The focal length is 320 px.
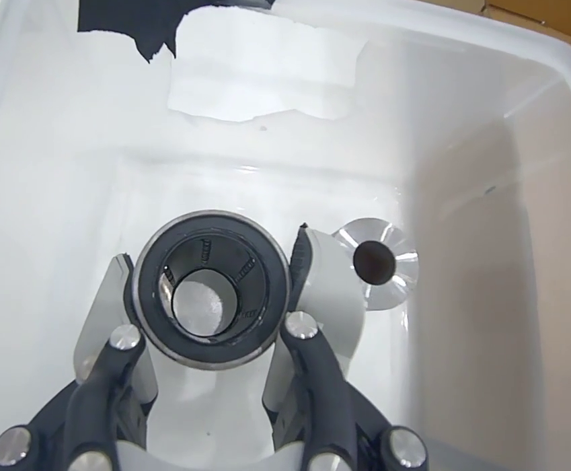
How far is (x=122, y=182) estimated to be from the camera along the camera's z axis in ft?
0.546

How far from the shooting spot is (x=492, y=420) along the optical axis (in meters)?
0.132

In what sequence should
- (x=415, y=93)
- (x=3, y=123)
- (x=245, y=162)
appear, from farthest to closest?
(x=245, y=162), (x=415, y=93), (x=3, y=123)

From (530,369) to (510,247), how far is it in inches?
1.82

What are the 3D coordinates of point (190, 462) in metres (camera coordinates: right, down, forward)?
(-0.045, 0.109, 0.140)

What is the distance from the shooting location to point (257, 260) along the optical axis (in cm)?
11.0

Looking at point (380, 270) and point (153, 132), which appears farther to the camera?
point (153, 132)

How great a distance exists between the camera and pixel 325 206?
19.4cm

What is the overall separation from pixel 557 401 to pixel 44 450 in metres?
0.152

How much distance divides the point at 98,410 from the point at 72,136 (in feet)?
0.395

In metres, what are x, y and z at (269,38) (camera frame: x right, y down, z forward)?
(-0.006, -0.068, 0.113)

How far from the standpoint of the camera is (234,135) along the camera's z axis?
164 mm

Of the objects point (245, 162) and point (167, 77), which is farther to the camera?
point (245, 162)

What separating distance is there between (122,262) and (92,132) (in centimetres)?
8.8

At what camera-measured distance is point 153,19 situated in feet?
0.337

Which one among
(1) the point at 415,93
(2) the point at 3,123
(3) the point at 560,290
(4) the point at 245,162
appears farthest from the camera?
(4) the point at 245,162

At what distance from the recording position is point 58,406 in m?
0.066

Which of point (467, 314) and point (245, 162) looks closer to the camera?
point (467, 314)

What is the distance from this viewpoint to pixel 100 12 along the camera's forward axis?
0.321 ft

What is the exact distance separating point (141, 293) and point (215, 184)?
98 millimetres

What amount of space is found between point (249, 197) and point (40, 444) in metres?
0.147

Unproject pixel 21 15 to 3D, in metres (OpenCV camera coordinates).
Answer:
(-0.077, -0.065, 0.081)

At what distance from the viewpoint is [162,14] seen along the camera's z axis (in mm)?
102
